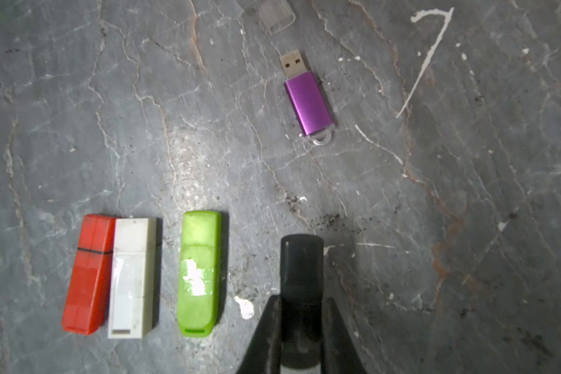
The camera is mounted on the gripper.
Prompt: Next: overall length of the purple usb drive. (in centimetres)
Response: The estimate for the length of the purple usb drive is 5 centimeters.

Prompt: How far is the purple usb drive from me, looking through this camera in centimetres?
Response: Looking through the camera, the purple usb drive is about 12 centimeters away.

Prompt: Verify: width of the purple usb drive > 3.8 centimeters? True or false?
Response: False.

